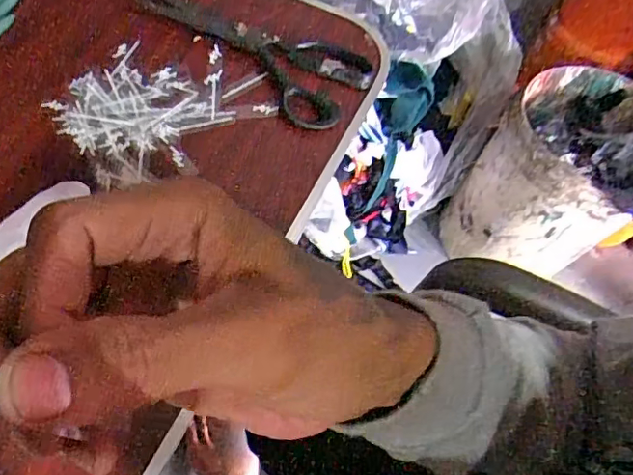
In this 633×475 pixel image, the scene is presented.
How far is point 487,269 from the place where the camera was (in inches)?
21.71

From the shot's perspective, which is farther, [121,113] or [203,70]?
[203,70]

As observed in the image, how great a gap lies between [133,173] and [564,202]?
772mm

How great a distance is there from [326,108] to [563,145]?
63.6 cm

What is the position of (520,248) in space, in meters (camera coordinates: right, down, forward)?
(0.368, 0.023, 1.141)

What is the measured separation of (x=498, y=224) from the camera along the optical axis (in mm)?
1127

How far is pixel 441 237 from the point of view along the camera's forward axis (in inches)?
50.58

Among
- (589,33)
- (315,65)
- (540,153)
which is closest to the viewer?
(315,65)

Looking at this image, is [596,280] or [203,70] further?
[596,280]

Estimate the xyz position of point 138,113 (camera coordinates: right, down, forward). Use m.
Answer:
(-0.161, -0.112, 0.479)

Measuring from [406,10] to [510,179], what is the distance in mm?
367

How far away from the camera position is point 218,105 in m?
0.50

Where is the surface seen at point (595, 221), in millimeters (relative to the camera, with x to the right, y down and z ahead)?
(455, -24, 1052)

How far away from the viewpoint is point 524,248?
3.734 ft

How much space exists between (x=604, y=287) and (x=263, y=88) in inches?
42.74

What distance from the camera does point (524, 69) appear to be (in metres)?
1.12

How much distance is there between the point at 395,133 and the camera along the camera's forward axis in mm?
1126

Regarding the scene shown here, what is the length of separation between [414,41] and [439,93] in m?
0.11

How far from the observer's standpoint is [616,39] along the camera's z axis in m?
1.09

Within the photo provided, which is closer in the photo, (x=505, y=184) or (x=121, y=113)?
(x=121, y=113)

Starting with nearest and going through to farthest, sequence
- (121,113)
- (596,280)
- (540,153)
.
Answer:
(121,113), (540,153), (596,280)

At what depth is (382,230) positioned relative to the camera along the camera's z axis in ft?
4.08

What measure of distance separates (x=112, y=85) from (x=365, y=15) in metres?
0.73
